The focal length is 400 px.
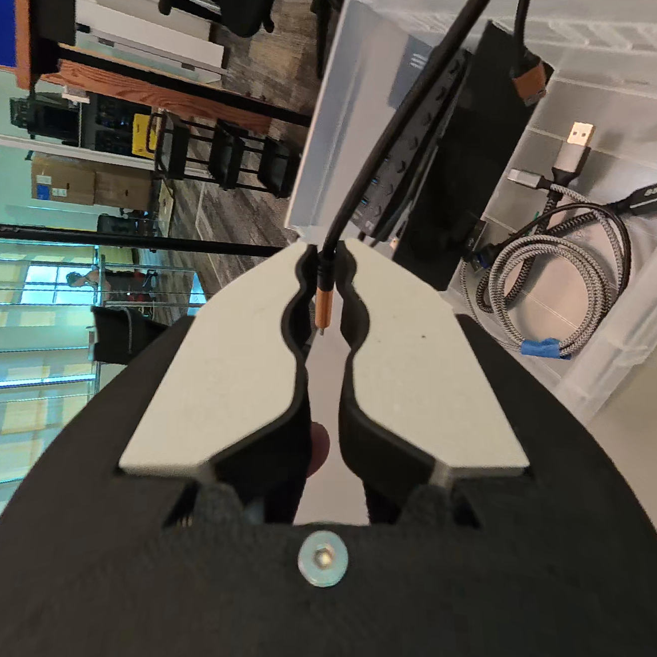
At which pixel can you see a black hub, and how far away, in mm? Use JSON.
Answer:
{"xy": [479, 130], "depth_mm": 264}

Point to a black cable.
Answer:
(460,21)

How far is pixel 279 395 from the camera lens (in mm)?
76

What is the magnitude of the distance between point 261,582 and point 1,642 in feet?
0.09

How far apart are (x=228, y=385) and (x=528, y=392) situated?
5.6cm

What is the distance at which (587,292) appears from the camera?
0.847ft

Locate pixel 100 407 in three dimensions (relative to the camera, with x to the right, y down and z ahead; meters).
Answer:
(-0.041, 0.013, 0.074)

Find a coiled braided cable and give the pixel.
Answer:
(543, 297)

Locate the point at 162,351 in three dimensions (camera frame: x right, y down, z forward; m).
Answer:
(-0.034, 0.004, 0.085)

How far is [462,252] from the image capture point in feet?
1.09

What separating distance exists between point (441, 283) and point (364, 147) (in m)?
0.16

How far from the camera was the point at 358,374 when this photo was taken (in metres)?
0.08

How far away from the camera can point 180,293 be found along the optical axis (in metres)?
4.67

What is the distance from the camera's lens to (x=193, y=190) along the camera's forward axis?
14.018ft

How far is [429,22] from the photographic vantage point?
27.4 centimetres

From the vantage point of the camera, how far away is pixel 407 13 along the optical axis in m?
0.28

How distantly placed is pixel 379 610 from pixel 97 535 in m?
0.04
